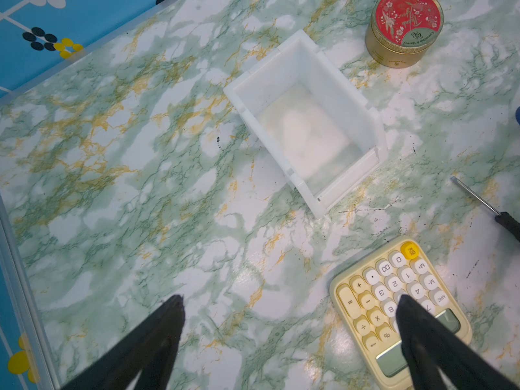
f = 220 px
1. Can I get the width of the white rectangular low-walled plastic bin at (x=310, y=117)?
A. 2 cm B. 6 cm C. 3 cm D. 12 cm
D
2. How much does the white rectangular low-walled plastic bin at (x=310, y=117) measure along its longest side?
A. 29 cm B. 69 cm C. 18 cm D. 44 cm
C
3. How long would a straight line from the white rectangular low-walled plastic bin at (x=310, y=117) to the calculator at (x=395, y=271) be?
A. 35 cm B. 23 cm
B
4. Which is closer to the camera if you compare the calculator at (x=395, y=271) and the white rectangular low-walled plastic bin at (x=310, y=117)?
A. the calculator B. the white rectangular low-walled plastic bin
A
